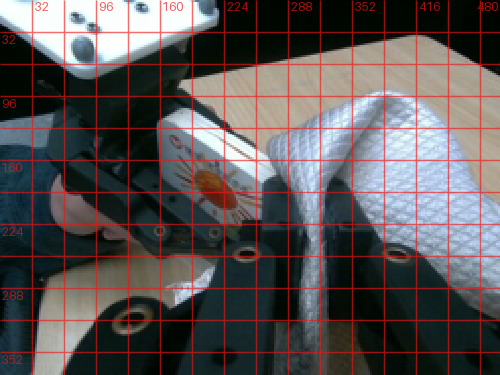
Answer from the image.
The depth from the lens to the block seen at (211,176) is 0.13 m.
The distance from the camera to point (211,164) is 0.13 m.
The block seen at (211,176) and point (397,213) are 0.07 m apart.
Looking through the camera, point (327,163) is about 0.09 m away.
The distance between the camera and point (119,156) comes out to 0.14 m.
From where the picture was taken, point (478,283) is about 0.09 m away.
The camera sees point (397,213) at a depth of 0.10 m.
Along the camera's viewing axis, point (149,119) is 0.15 m out.
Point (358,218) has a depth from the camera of 0.08 m.
